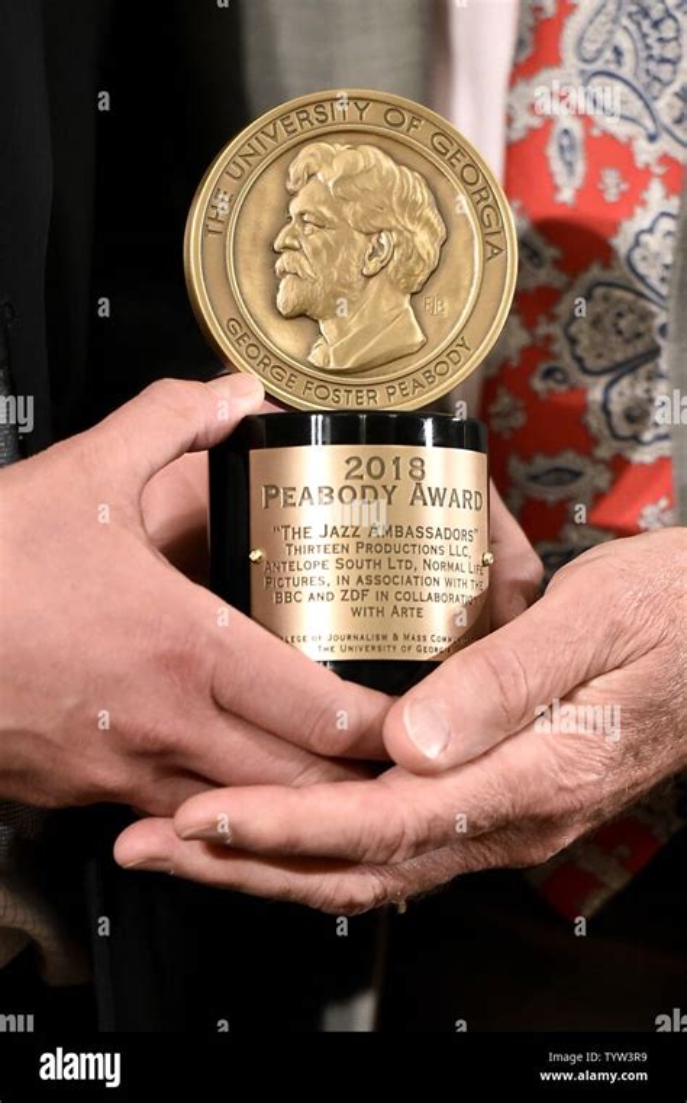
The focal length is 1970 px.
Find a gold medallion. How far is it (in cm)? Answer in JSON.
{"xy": [352, 252], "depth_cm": 49.5}
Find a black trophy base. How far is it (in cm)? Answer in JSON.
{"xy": [315, 435], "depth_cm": 44.9}
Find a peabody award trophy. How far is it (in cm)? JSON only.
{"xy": [351, 351], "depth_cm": 48.9}
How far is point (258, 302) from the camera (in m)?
0.491
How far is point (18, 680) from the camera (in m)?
0.441
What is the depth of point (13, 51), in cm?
50.8
